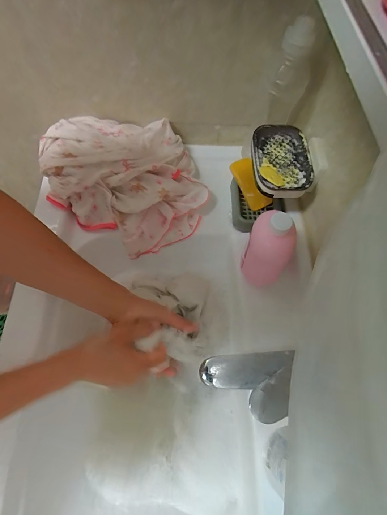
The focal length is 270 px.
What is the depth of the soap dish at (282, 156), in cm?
43.3
